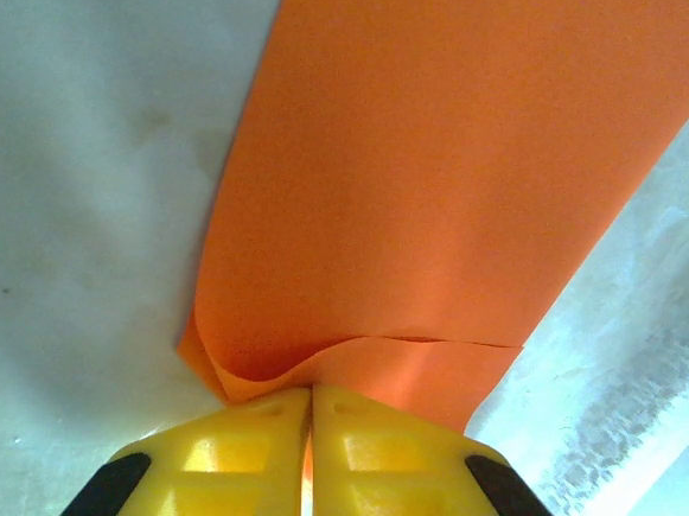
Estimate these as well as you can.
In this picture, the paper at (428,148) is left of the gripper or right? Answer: Right.
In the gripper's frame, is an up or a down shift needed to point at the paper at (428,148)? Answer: Up.
